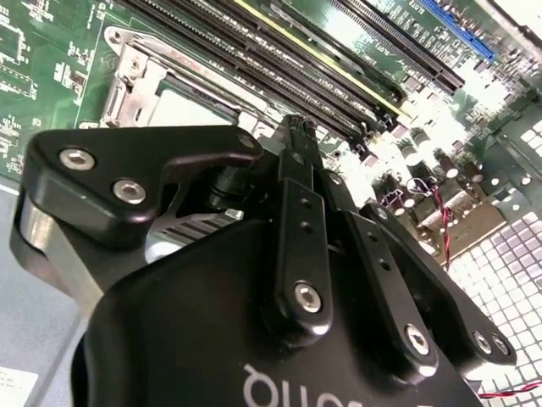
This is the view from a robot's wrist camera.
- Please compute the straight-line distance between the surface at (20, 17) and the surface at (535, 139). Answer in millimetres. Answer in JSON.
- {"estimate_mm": 245}
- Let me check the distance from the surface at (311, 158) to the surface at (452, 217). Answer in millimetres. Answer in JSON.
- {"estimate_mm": 116}
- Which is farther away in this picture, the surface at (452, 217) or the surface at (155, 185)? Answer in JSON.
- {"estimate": "surface at (452, 217)"}
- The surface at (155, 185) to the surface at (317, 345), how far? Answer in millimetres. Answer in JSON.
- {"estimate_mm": 51}
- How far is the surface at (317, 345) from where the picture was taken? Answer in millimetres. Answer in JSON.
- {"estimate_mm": 68}
